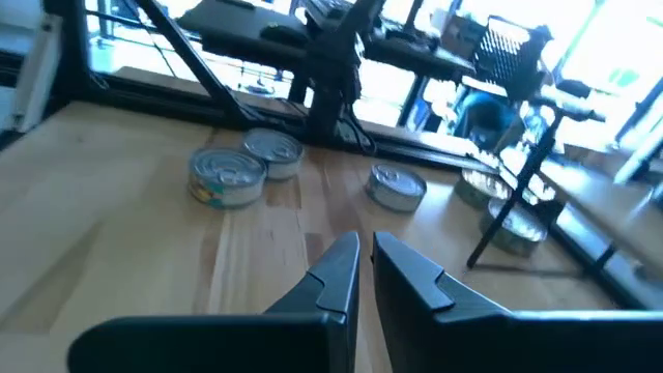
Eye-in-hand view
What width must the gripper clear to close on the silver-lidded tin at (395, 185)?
0.080 meters

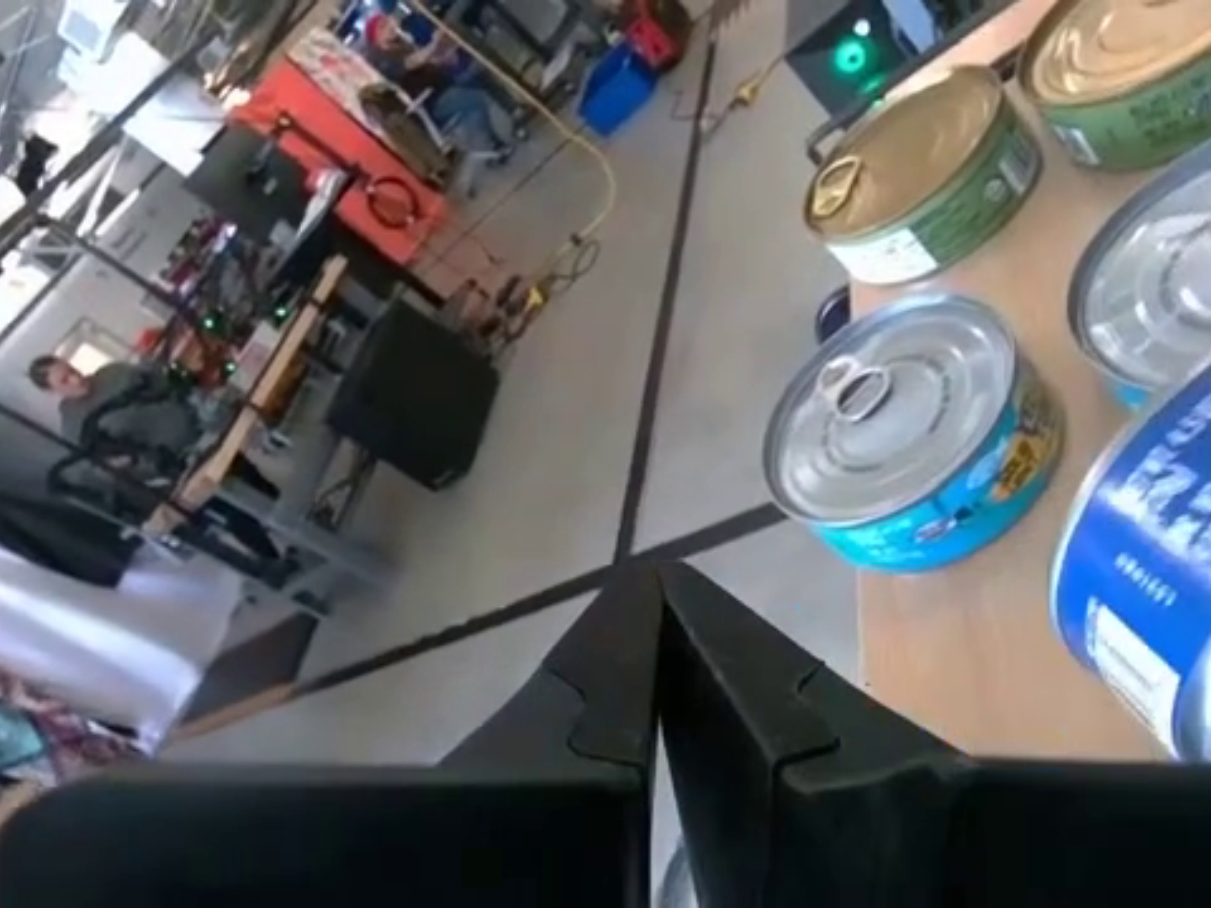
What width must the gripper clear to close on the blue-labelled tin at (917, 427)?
0.076 meters

